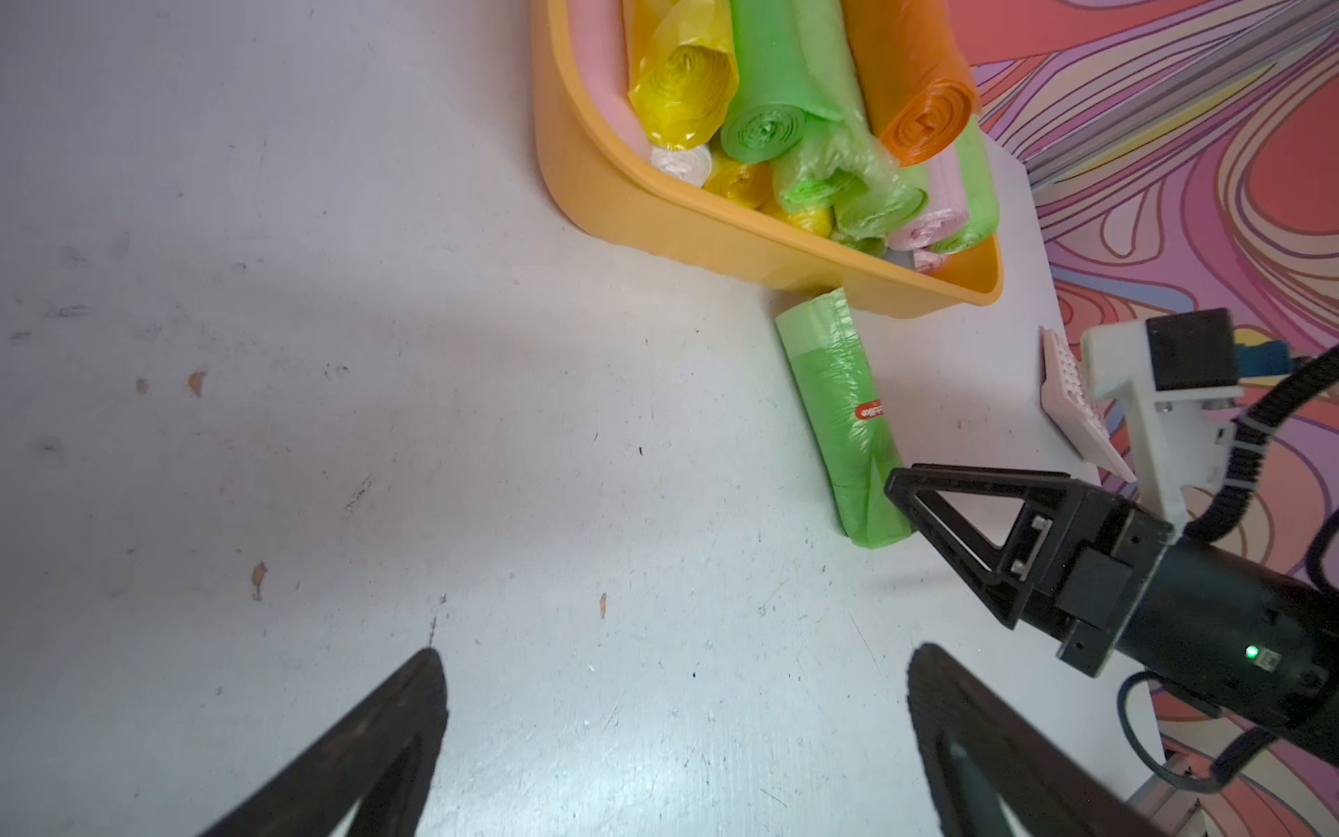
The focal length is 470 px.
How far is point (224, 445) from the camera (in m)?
0.15
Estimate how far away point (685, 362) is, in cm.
26.4
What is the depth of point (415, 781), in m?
0.09
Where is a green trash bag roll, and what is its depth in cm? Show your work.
Pixel: (825, 353)
Endpoints: (808, 302), (888, 543)
Size in the image = √((888 − 808)² + (543 − 302)²) = 254 px
Real size ≈ 14.2 cm
Depth = focal length × real size ÷ size in the image = 470 × 14.2 ÷ 254 = 26.3 cm
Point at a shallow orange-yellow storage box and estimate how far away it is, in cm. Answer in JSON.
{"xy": [625, 201], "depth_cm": 19.9}
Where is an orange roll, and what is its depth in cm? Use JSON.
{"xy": [913, 71], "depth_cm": 21.5}
